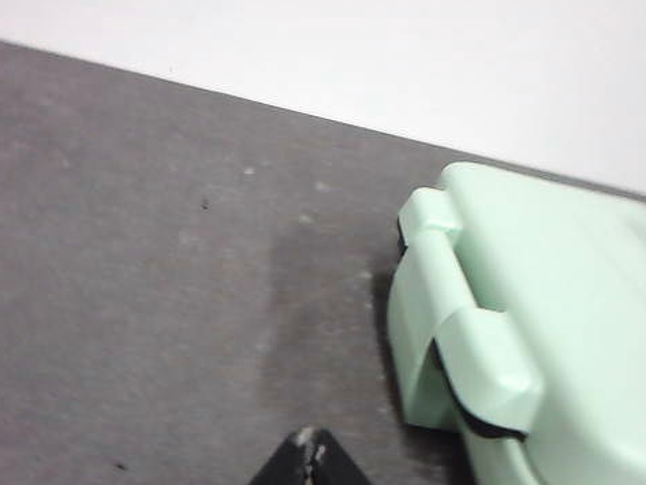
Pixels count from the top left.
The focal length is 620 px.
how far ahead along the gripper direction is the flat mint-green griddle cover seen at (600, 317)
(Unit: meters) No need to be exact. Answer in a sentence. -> Ignoring sideways offset, the flat mint-green griddle cover seen at (600, 317) is ahead of the fingertips along the gripper's axis by 0.14m.
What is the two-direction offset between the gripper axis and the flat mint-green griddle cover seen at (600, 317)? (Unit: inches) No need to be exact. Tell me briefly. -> The gripper should go 5in to the right and 1in down.
